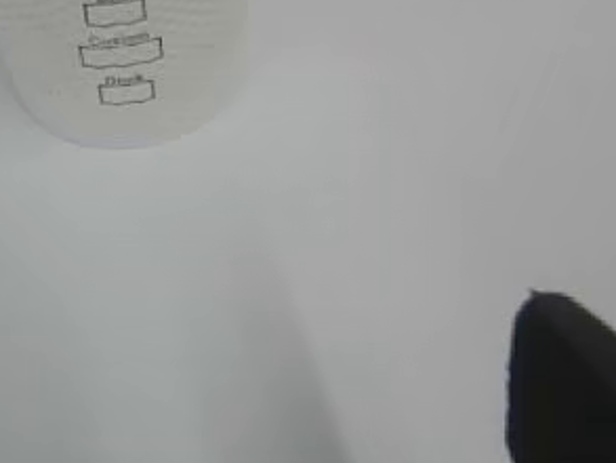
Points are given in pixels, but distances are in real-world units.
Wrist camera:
est. distance point (181, 68) to point (448, 405) ... 3 inches
nearest pick (point (507, 1), point (192, 53)) ... Point (192, 53)
dist point (192, 53) to point (507, 1) ... 4 inches
point (162, 116) depth (from camera) ... 9 inches
point-to-point distance point (5, 78)–point (150, 51) ... 2 inches
shallower of point (448, 405) and point (5, 78) ... Point (448, 405)
point (181, 68) distance to camera ... 9 inches
